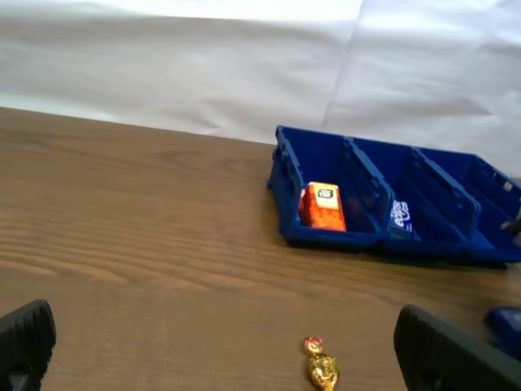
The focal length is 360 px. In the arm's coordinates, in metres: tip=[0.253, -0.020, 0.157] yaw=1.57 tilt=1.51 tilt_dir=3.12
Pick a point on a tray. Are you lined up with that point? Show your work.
Tray: at (334, 238)
Going straight down, the gripper lands: below the image
Error right in the image ≈ 0.134 m
Error up in the image ≈ 0.241 m
Image right, in the arm's axes = (cos(yaw), sin(yaw)) = (cos(1.57), sin(1.57)) = (0.001, 1.000)
Image up, in the arm's axes = (-sin(yaw), cos(yaw)) = (-1.000, 0.001)
Move = error right · image right + error up · image up = 0.134 · (0.001, 1.000) + 0.241 · (-1.000, 0.001) = (-0.241, 0.134) m
Goal = tip + move = (0.253, -0.020) + (-0.241, 0.134) = (0.012, 0.114) m
Length of the move = √((-0.241)² + 0.134²) = 0.276 m
Lined up (within 0.02 m)? 0.276 ≥ 0.02, so no
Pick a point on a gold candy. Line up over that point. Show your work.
Gold candy: at (319, 364)
Going straight down, the gripper lands: below the image
Error right in the image ≈ 0.097 m
Error up in the image ≈ 0.101 m
Image right, in the arm's axes = (cos(yaw), sin(yaw)) = (cos(1.57), sin(1.57)) = (0.001, 1.000)
Image up, in the arm's axes = (-sin(yaw), cos(yaw)) = (-1.000, 0.001)
Move = error right · image right + error up · image up = 0.097 · (0.001, 1.000) + 0.101 · (-1.000, 0.001) = (-0.101, 0.097) m
Goal = tip + move = (0.253, -0.020) + (-0.101, 0.097) = (0.152, 0.077) m
Length of the move = √((-0.101)² + 0.097²) = 0.140 m
Lined up to begin with (within 0.02 m)? 0.140 ≥ 0.02, so no
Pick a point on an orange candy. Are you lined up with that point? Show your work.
Orange candy: at (323, 205)
Going straight down, the gripper lands: below the image
Error right in the image ≈ 0.122 m
Error up in the image ≈ 0.273 m
Image right, in the arm's axes = (cos(yaw), sin(yaw)) = (cos(1.57), sin(1.57)) = (0.001, 1.000)
Image up, in the arm's axes = (-sin(yaw), cos(yaw)) = (-1.000, 0.001)
Move = error right · image right + error up · image up = 0.122 · (0.001, 1.000) + 0.273 · (-1.000, 0.001) = (-0.273, 0.122) m
Goal = tip + move = (0.253, -0.020) + (-0.273, 0.122) = (-0.020, 0.102) m
Length of the move = √((-0.273)² + 0.122²) = 0.299 m
Lined up (within 0.02 m)? 0.299 ≥ 0.02, so no
